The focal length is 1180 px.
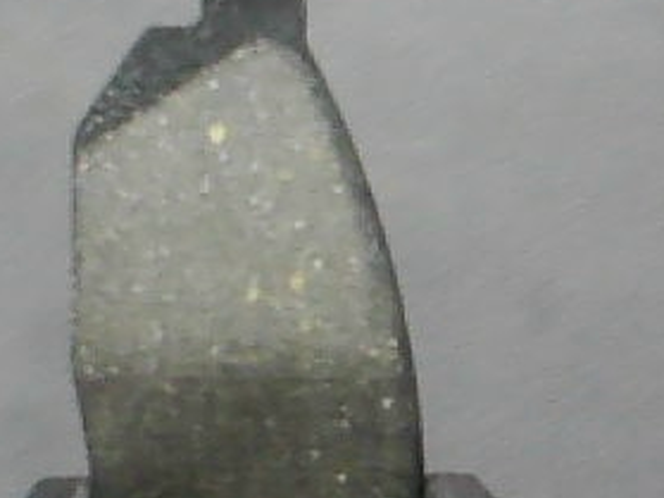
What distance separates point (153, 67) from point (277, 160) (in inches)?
0.63

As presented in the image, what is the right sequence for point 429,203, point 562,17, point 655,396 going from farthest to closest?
1. point 562,17
2. point 429,203
3. point 655,396

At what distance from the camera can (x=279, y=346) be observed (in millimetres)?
116

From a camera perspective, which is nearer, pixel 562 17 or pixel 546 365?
pixel 546 365

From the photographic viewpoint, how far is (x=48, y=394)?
1.216 feet

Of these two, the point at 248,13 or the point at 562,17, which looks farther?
the point at 562,17

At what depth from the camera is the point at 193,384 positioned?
116 millimetres

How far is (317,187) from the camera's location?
116 mm

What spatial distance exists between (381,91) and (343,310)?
1.119 ft

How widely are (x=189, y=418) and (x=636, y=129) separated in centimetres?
35.5

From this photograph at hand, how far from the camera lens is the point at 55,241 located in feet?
1.33

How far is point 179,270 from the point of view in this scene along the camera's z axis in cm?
11.5

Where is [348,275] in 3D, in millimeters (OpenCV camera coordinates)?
(2, 3, 117)

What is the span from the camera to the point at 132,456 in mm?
115

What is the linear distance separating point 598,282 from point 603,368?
3.3 centimetres

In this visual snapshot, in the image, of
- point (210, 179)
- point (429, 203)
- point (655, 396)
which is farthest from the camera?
point (429, 203)

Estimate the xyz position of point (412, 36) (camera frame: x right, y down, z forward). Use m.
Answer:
(0.032, -0.084, 0.468)

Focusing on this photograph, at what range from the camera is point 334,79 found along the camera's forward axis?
1.487 feet

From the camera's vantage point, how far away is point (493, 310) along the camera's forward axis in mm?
394

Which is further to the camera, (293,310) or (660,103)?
(660,103)

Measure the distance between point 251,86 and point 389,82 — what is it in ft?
1.12

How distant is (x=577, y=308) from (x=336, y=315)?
0.952ft

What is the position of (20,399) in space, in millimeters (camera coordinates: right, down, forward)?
(-100, 48, 369)
